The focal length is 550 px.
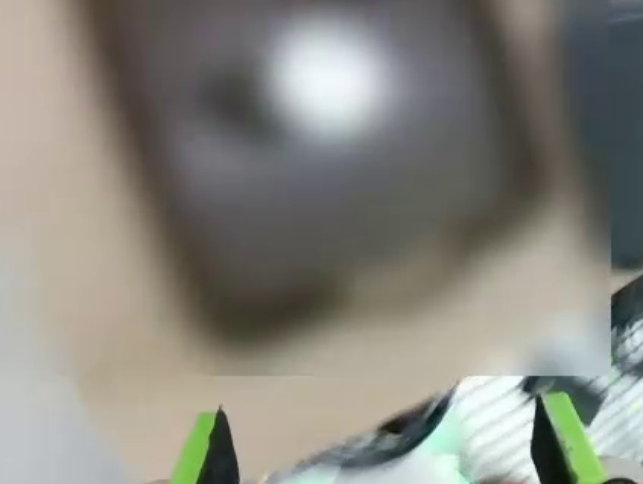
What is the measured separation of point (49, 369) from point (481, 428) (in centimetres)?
50.8

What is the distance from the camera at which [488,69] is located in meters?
0.388

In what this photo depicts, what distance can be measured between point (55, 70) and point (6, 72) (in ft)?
0.104

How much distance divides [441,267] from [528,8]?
220mm

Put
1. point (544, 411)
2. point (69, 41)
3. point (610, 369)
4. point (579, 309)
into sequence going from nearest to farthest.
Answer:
point (544, 411)
point (69, 41)
point (579, 309)
point (610, 369)

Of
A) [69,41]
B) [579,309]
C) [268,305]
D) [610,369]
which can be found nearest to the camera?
[69,41]

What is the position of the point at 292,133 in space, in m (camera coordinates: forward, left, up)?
(0.350, 0.019, 0.070)

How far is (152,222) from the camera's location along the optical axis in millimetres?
332

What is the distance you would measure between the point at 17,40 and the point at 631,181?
0.510 metres

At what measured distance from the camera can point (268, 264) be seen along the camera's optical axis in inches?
14.13

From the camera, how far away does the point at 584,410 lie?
68.0 cm

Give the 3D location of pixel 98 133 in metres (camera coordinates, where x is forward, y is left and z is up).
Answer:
(0.312, 0.136, 0.067)

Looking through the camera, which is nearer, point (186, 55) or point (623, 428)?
point (186, 55)

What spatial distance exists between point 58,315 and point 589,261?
1.416 feet

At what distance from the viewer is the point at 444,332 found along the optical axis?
41.6 centimetres

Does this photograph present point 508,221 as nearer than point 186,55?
No

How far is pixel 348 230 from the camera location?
1.224ft

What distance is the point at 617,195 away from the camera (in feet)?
1.489

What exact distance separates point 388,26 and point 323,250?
0.528ft

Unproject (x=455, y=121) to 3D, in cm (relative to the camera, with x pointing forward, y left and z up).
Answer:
(38.7, -9.7, 8.9)

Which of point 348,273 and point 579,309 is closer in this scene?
point 348,273

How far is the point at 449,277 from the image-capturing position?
1.336 feet

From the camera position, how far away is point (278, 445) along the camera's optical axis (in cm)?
38.9
